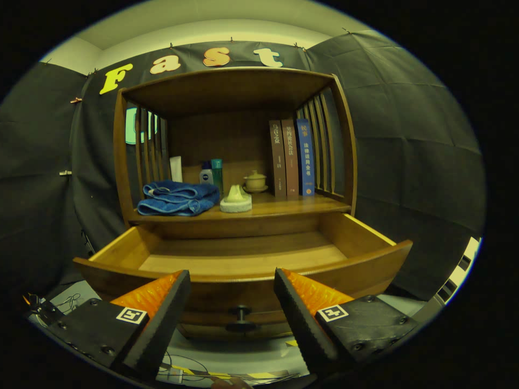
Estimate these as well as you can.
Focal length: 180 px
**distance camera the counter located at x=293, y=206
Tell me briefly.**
Around 41.5 cm.

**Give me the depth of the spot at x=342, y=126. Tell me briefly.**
The spot at x=342, y=126 sits about 36.4 cm away.

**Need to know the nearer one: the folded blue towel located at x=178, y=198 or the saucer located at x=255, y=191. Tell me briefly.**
The folded blue towel, it seems.

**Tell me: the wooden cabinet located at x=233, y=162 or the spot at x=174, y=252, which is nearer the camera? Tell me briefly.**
The spot at x=174, y=252, it seems.

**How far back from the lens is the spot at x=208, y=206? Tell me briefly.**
Its depth is about 41.2 cm.

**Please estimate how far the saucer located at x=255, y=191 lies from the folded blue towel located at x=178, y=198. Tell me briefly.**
My estimate is 28.2 cm.

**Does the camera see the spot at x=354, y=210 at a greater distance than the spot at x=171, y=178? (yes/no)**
No.

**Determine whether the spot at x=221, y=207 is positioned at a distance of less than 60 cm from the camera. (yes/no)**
Yes.

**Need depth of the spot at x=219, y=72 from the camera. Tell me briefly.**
The camera is 29.6 cm from the spot at x=219, y=72.

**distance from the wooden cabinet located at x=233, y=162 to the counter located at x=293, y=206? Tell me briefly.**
36.1 cm or so.

